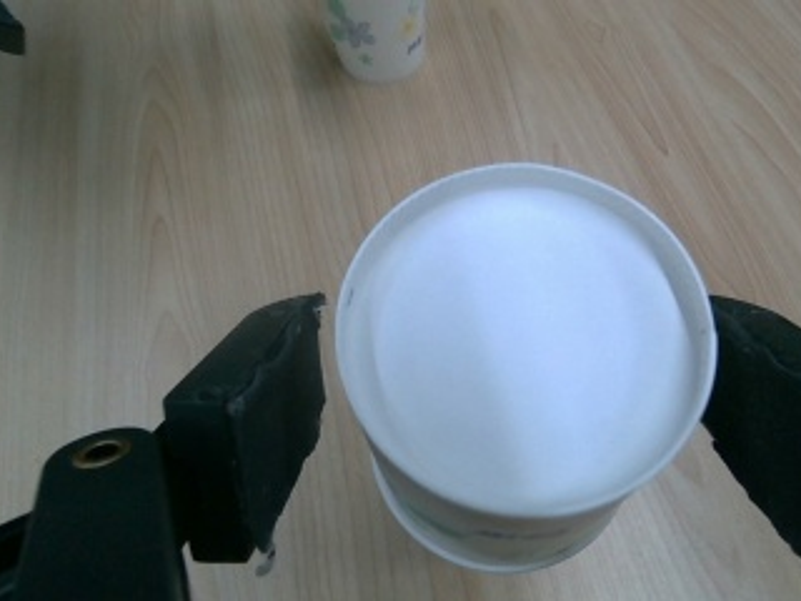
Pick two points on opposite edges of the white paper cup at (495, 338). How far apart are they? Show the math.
Real span ≈ 5.5 cm
Opposite edges: (380, 222), (640, 483)
Span in the image = √((640 − 380)² + (483 − 222)²) = 368 px
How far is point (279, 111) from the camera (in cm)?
32.5
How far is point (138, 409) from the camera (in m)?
0.255
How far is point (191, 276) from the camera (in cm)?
28.3
